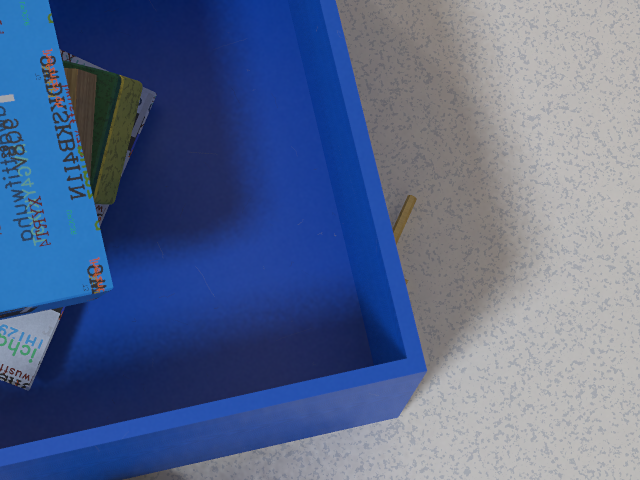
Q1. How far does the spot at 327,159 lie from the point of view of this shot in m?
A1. Along the camera's viewing axis, the spot at 327,159 is 0.609 m out.

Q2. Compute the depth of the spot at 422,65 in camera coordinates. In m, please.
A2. Seen from the camera, the spot at 422,65 lies at a depth of 0.643 m.

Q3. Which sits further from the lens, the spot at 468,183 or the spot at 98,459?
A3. Of the spot at 98,459 and the spot at 468,183, the camera is farther from the spot at 468,183.

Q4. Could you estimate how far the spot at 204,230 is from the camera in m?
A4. The camera sees the spot at 204,230 at a depth of 0.615 m.

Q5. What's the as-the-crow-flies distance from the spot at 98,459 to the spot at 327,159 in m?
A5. Going straight from the spot at 98,459 to the spot at 327,159 covers 0.215 m.

